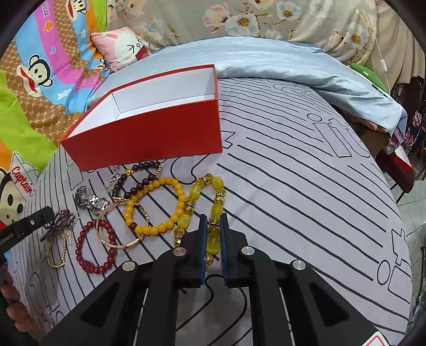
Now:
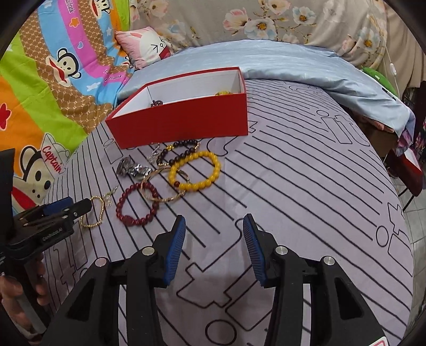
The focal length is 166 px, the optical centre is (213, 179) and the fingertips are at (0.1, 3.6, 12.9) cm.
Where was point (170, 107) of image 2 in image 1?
[133, 120]
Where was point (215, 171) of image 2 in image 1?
[179, 207]
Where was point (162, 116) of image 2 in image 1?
[125, 131]
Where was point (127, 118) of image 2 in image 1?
[84, 136]
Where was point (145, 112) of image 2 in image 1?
[104, 128]
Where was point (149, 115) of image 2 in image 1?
[110, 130]
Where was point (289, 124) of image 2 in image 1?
[275, 134]
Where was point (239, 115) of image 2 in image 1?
[211, 127]
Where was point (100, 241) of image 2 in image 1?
[66, 285]
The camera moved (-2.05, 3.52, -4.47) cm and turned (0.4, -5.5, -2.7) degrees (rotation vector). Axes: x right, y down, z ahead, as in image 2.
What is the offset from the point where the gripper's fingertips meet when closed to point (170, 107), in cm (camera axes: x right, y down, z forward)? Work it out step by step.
Match in image 1: (133, 120)
Lens distortion: too large to triangulate
Estimated depth ≈ 20.1 cm
Right of the camera ≈ -5.8 cm
Down from the camera ≈ -9.6 cm
From the fingertips = (right, down, depth) - fingertips = (-5.8, -9.6, 20.1) - (0.1, 3.6, 12.9) = (-5.9, -13.2, 7.2) cm
Would the fingertips close on that exact spot? no
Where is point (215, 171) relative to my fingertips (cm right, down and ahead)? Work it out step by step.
Match in image 1: (179, 207)
Lens distortion: small
Without the rotation = (179, 207) rotated by (-0.4, 5.5, 2.7) degrees = (194, 207)
Parallax in y = 207 - 171 = 36 px
Pixels from centre = 207 - 179 = 28 px
Depth = (focal length · move down - pixels from centre · move ahead) / parallax = (166 · 3.52 - 28 · (-4.47)) / 36 = (584.32 - (-125.16)) / 36 = 709.48 / 36 = 19.7 cm
Right of the camera = (x - centre x) · depth / focal length = (215 - 213) · 19.7 / 166 = 0.2 cm
Down from the camera = (y - centre y) · depth / focal length = (171 - 179) · 19.7 / 166 = -0.9 cm
From the fingertips = (right, down, depth) - fingertips = (0.2, -0.9, 19.7) - (0.1, 3.6, 12.9) = (0.1, -4.5, 6.8) cm
Would the fingertips close on that exact spot? no
